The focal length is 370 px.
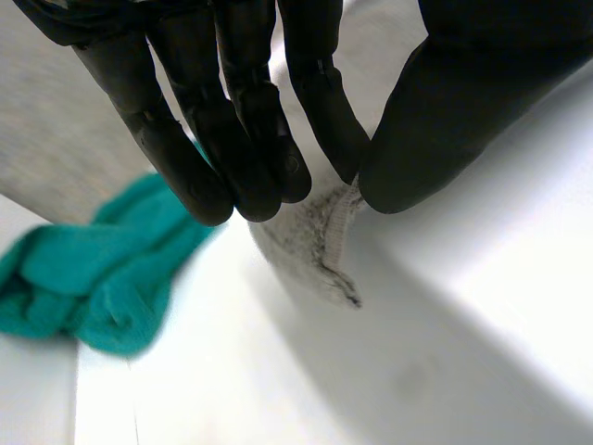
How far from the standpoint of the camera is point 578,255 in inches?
7.53

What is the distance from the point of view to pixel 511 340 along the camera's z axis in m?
0.19

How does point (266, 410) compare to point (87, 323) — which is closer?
point (266, 410)

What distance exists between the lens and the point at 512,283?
201 millimetres

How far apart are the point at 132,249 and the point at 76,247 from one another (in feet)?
0.26

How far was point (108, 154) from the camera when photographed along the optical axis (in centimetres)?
61.0

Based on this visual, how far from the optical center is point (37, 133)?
55.3cm

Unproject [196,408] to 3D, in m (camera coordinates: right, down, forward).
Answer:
(-0.075, 0.136, 0.269)

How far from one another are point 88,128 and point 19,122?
0.293 ft

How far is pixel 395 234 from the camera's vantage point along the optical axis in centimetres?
25.1

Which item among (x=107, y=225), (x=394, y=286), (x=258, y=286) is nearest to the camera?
(x=394, y=286)

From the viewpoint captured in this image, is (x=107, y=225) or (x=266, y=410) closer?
(x=266, y=410)

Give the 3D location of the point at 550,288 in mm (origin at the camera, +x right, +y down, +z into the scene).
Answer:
(134, 34, 191)

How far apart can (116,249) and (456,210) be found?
0.998 ft

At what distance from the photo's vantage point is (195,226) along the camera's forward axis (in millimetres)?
374

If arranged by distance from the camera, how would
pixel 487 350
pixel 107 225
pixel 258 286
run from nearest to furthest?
pixel 487 350 → pixel 258 286 → pixel 107 225

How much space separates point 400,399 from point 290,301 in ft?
0.35

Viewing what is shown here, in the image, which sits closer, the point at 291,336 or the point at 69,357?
the point at 291,336

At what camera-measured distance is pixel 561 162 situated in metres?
0.22

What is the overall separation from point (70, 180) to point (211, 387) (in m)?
0.50

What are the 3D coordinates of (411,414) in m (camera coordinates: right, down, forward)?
(0.063, 0.104, 0.198)

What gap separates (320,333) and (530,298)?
0.424 ft

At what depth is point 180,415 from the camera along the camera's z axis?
27.2 cm
